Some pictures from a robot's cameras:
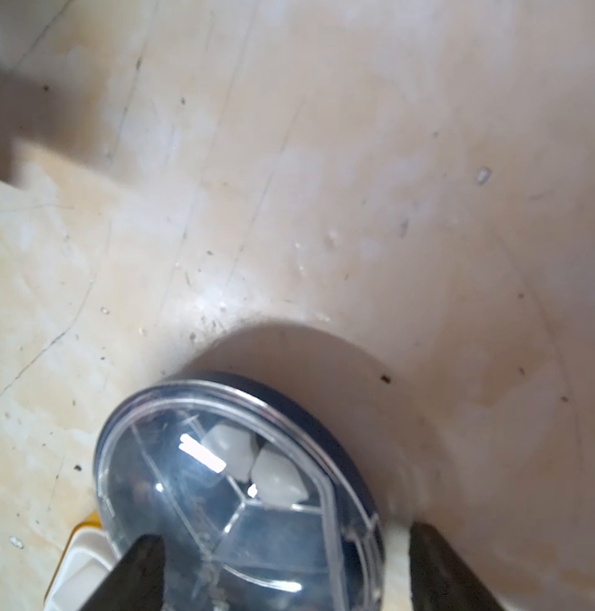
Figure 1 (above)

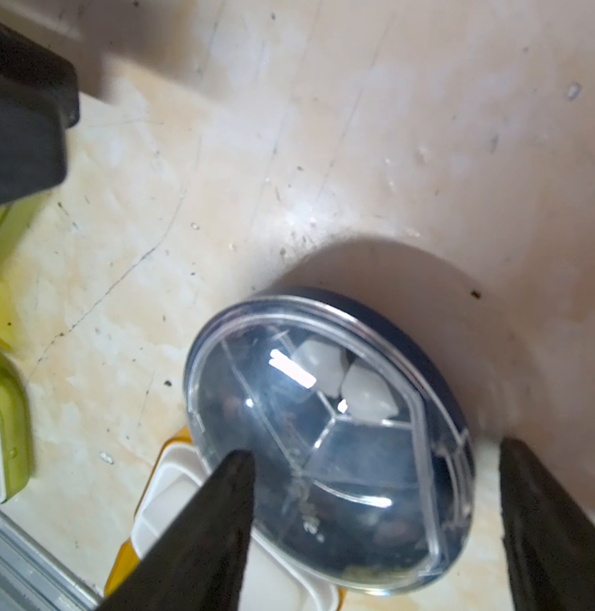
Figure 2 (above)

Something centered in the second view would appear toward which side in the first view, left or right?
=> left
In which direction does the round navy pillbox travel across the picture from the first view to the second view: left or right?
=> right
